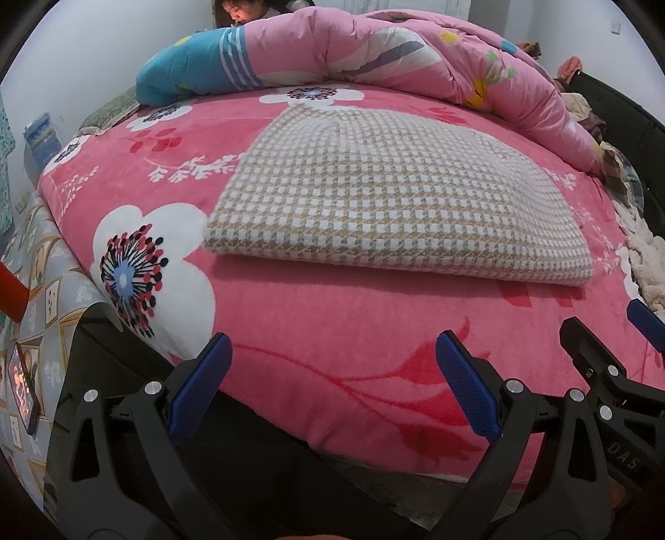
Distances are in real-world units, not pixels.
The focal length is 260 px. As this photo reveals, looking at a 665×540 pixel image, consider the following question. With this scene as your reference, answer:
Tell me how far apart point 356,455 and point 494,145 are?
0.45 m

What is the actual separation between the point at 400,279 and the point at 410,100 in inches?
21.73

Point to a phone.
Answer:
(25, 386)

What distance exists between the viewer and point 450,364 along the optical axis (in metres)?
0.10

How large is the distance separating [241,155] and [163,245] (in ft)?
0.58

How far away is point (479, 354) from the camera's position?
0.18 meters

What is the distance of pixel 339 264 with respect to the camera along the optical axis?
0.21 m

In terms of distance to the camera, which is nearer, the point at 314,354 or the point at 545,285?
the point at 314,354

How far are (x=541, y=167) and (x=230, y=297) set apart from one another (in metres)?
0.64

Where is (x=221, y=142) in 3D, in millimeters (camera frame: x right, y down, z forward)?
(-186, -201, 358)

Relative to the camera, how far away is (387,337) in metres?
0.19

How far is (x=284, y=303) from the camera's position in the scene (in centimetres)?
20.6

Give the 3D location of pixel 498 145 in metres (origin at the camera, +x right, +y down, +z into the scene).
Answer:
(0.272, -0.197, 0.323)

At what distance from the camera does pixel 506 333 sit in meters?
0.19

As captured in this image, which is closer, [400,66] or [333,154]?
[333,154]

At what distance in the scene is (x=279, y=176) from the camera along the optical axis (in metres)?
0.24

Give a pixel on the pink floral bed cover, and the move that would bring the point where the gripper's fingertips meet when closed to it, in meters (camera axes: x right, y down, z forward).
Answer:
(333, 324), offset (0.000, 0.012, 0.067)

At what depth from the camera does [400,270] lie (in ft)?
0.74

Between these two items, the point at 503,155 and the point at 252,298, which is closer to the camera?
the point at 252,298
